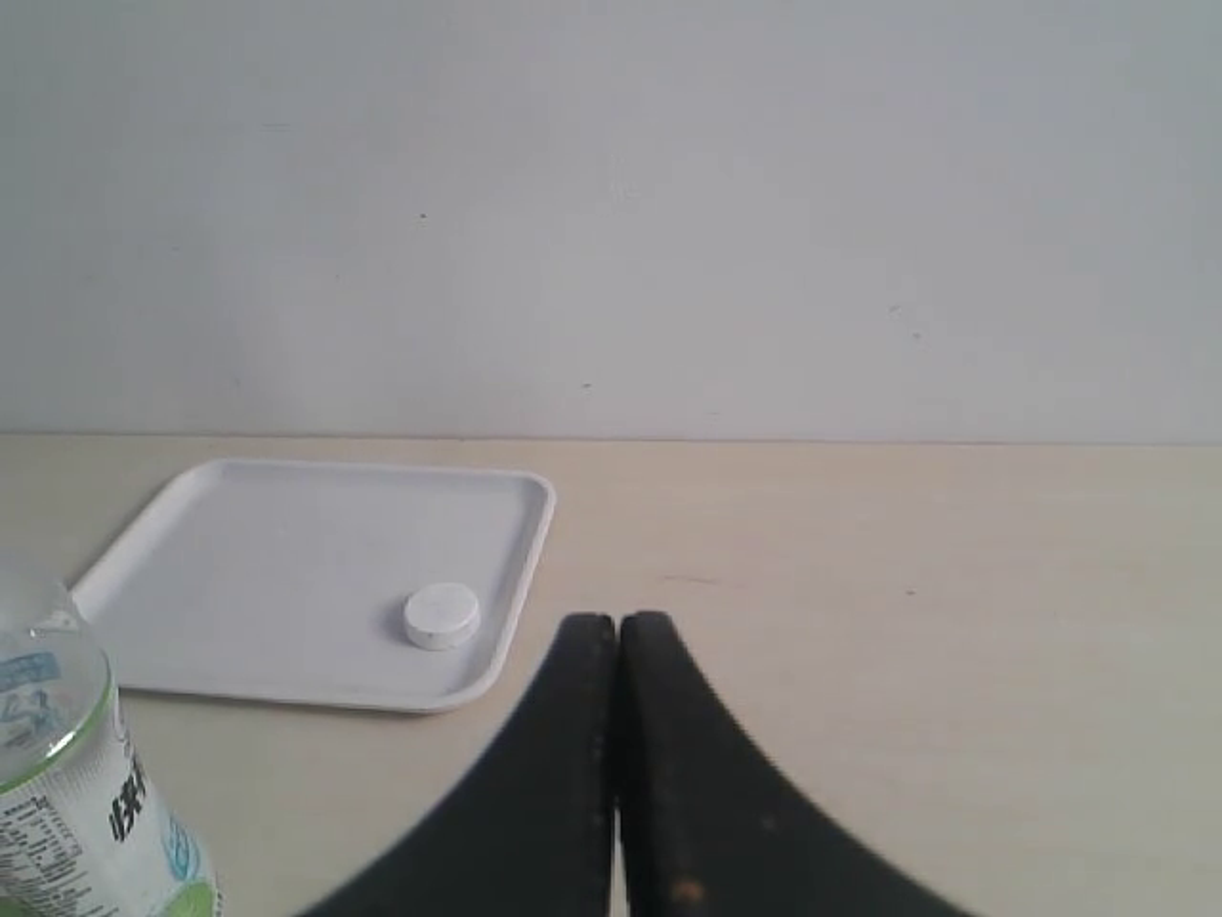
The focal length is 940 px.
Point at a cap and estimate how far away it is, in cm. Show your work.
Pixel: (443, 616)
Edges: (401, 617), (482, 617)
Apparent size = 482 − 401 = 81 px
Real size ≈ 4.2 cm
Depth = focal length × real size ÷ apparent size = 940 × 4.2 ÷ 81 = 48.7 cm
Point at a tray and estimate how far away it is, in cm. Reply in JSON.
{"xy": [249, 556], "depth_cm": 57.3}
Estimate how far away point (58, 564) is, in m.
0.581
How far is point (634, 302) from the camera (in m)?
0.600
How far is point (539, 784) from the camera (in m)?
0.078
